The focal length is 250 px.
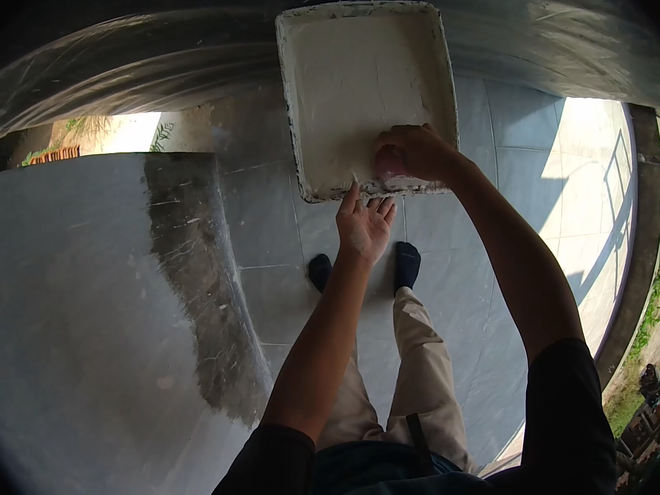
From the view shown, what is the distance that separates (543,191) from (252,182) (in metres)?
1.210

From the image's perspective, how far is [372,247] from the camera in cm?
36.6

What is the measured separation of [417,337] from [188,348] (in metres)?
0.682

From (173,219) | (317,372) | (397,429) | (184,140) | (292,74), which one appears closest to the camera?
(317,372)

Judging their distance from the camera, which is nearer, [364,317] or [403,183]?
[403,183]

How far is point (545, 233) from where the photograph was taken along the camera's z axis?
0.822 meters

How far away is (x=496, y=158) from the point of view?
770mm

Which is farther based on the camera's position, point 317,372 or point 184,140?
point 184,140

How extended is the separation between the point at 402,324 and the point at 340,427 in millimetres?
392

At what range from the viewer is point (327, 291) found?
336 mm

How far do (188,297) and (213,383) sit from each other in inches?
12.60

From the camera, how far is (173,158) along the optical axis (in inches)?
25.14

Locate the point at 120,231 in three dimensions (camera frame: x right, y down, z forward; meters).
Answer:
(-0.489, -0.040, 0.441)

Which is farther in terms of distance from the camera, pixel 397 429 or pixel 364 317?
pixel 364 317

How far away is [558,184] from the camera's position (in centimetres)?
74.5

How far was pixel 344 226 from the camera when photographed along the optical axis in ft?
1.145

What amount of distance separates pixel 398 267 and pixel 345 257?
2.049 feet

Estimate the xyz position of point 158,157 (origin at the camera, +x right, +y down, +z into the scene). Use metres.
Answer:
(-0.489, -0.260, 0.568)

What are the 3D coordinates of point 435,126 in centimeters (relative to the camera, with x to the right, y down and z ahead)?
(17.9, -20.6, 36.7)

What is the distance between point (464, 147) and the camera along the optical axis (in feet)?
2.537

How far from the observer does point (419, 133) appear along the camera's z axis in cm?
29.1

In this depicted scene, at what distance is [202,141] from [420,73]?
0.915 m

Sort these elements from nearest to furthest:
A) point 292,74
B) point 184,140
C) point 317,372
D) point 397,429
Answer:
point 317,372
point 292,74
point 397,429
point 184,140
